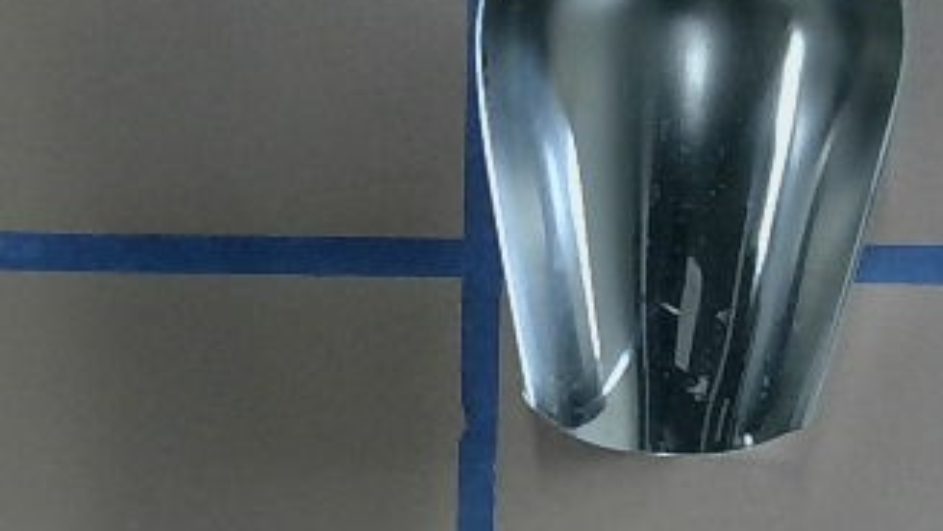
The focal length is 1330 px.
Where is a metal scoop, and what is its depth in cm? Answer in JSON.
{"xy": [693, 27], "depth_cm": 30.1}
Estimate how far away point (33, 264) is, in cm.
34.7
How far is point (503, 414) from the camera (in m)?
0.343
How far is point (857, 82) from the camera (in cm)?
30.0
